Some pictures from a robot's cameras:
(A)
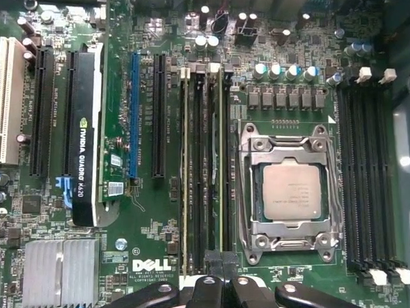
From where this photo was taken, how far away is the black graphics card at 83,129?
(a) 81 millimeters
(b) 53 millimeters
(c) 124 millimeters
c
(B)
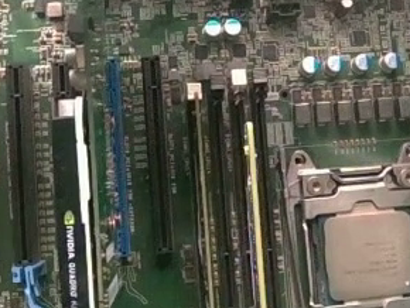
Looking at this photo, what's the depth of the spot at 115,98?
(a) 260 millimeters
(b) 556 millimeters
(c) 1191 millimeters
a
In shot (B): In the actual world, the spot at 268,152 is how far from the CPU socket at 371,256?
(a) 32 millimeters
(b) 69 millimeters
b
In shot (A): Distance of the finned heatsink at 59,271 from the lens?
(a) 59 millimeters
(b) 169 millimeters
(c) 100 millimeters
b
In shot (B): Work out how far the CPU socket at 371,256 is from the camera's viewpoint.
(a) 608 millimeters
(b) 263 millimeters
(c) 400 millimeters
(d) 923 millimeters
b
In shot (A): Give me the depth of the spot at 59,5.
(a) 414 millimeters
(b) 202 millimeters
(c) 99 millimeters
b
